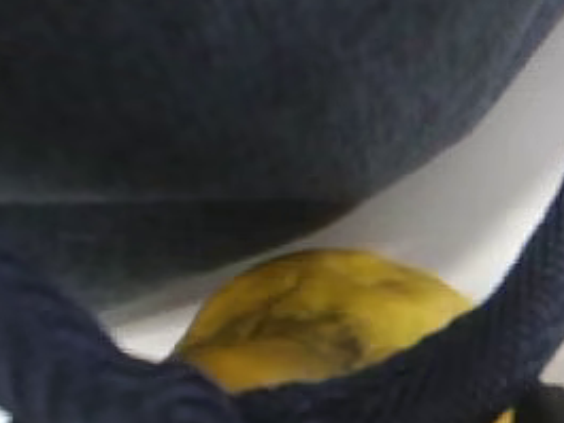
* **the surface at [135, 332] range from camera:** 197 millimeters
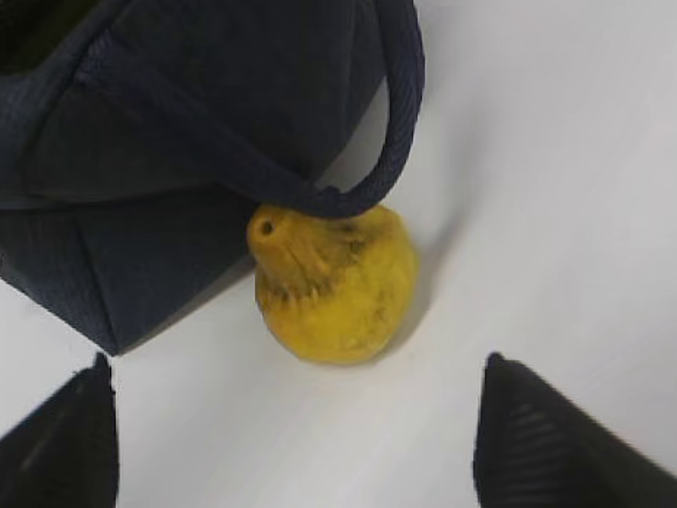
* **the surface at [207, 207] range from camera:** 302 millimeters
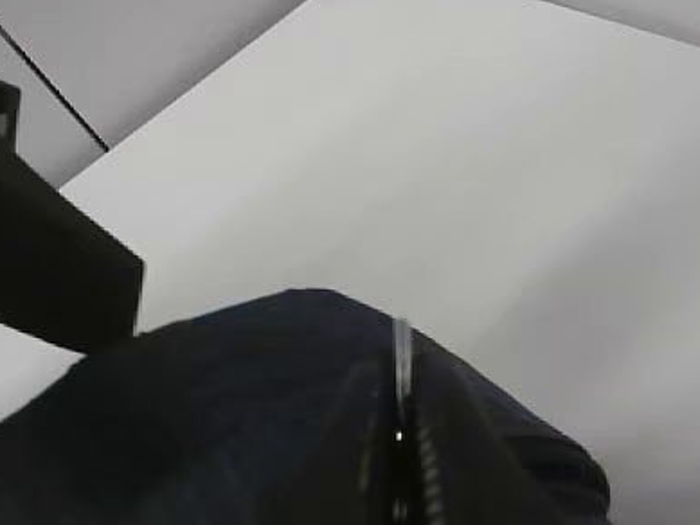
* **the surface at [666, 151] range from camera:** 427 millimeters
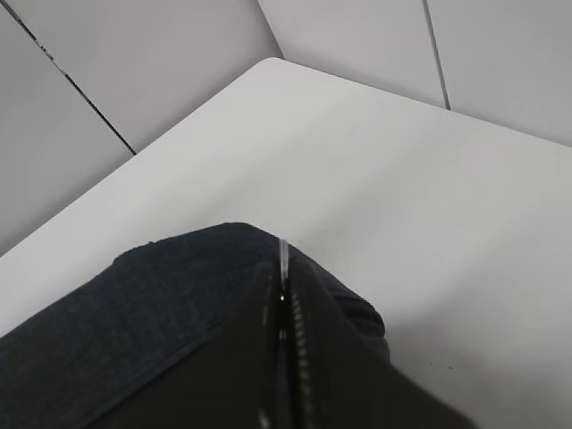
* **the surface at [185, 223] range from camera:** 539 millimeters
